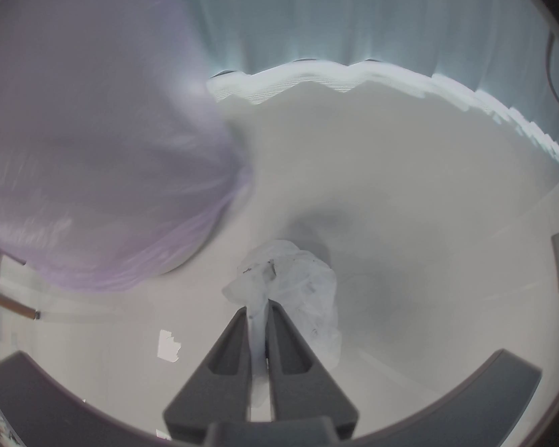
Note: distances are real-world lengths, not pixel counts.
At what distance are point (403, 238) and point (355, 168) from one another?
0.099 m

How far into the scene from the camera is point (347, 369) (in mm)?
116

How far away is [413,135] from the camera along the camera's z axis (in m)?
0.223

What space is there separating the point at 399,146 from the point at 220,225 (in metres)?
0.267

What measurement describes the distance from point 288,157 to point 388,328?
220mm

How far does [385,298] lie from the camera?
139 millimetres

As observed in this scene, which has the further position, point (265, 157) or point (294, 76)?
point (294, 76)

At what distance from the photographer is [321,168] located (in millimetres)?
210

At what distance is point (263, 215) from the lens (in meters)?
0.189

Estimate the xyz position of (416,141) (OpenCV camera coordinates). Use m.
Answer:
(0.213, -0.122, 0.217)

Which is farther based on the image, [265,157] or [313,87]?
[313,87]

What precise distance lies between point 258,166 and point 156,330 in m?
0.231

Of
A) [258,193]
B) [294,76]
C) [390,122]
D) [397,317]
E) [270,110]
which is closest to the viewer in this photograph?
[397,317]

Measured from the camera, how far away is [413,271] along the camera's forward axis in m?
0.145

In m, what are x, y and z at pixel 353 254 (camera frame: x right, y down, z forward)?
(0.070, 0.029, 0.160)

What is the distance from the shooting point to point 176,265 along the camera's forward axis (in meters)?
0.171

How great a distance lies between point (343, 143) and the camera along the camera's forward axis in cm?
22.6

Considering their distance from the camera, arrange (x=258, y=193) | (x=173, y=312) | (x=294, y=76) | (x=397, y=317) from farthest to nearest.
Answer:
(x=294, y=76)
(x=258, y=193)
(x=173, y=312)
(x=397, y=317)

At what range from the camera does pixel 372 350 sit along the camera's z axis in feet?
0.395

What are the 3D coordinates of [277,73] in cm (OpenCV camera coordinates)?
(0.5, -37.3, 35.2)

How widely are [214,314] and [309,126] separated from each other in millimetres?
282

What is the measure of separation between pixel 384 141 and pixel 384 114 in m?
0.081

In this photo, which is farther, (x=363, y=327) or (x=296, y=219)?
(x=296, y=219)
